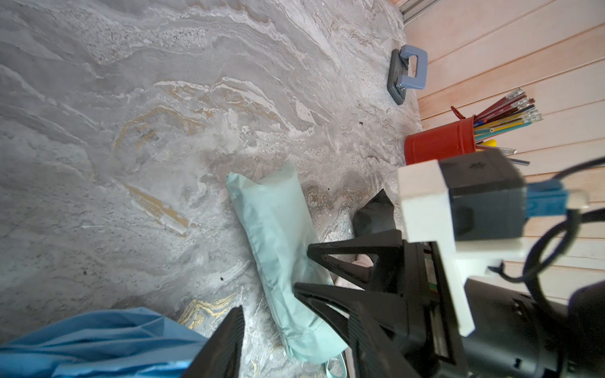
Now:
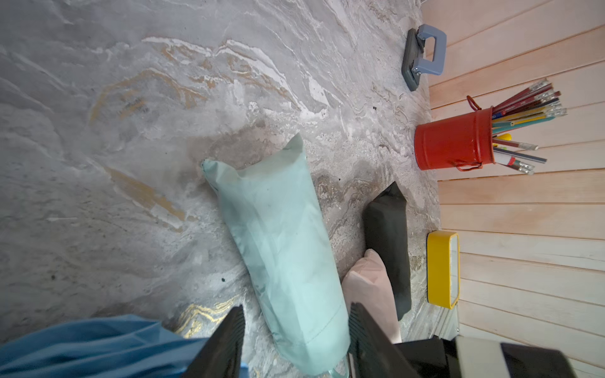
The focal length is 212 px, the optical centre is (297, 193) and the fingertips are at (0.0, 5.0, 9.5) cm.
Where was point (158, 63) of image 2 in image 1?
[166, 101]
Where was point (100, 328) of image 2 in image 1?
[117, 318]
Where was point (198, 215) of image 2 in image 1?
[199, 223]
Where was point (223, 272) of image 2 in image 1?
[221, 272]
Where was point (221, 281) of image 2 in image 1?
[220, 279]
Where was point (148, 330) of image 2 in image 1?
[154, 324]
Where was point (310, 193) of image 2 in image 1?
[302, 202]
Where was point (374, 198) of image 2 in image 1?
[364, 205]
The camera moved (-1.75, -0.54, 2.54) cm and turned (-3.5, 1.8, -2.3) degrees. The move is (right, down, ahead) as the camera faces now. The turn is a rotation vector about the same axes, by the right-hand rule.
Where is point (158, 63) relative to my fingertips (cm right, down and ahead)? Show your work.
Match in image 1: (166, 101)
Lens distortion: small
Corrected for the turn = (166, 101) rotated by (3.5, -1.8, 2.3) degrees = (157, 77)
Parallax in y = 77 − 63 = 14 px
Pixels from centre = 77 − 193 = -116 px
Depth = (focal length × move down − pixels from centre × move ahead) / parallax = (212 × (-0.54) − (-116) × 2.54) / 14 = (-114.48 − (-294.64)) / 14 = 180.16 / 14 = 12.9 cm
Right of the camera ≈ -8.4 cm
Down from the camera ≈ -7.4 cm
From the fingertips = (right, down, depth) − fingertips = (-8.4, -7.4, 12.9) − (0.0, 5.0, 9.5) = (-8.4, -12.4, 3.4) cm
Is that point where the fingertips would close? no
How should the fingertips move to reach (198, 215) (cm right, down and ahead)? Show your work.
Match in image 1: (199, 223)
Lens distortion: small
Corrected for the turn = (199, 223) rotated by (3.5, -1.8, 2.3) degrees = (191, 206)
Parallax in y = 206 − 215 = -9 px, too small to triangulate
Depth ≈ 14.5 cm
Right of the camera = (x − centre x) × depth / focal length = (198 − 297) × 14.5 / 212 = -6.8 cm
Down from the camera = (y − centre y) × depth / focal length = (215 − 193) × 14.5 / 212 = 1.5 cm
From the fingertips = (right, down, depth) − fingertips = (-6.8, 1.5, 14.5) − (0.0, 5.0, 9.5) = (-6.8, -3.5, 5.0) cm
Is that point where the fingertips would close? no
